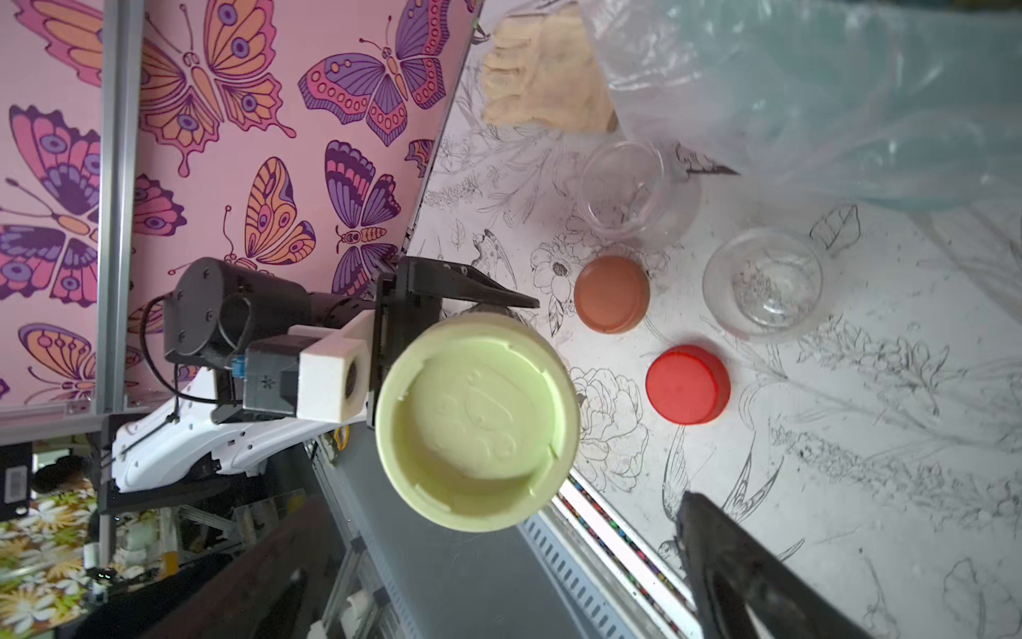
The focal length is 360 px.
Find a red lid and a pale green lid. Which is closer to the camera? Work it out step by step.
Red lid: pixel (686, 378), depth ≈ 33.5 cm
Pale green lid: pixel (477, 409), depth ≈ 15.1 cm
Comparison: 15.1 < 33.5
Closer to the camera: pale green lid
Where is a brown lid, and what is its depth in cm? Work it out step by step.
Pixel: (612, 285)
Edges: (574, 295), (649, 295)
Apparent span = 649 - 574 = 75 px
Real span ≈ 8.2 cm
Distance = focal length * real span / apparent span = 360 * 8.2 / 75 = 39.4 cm
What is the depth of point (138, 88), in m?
0.413
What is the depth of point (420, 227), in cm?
66.8
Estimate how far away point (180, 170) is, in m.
0.494
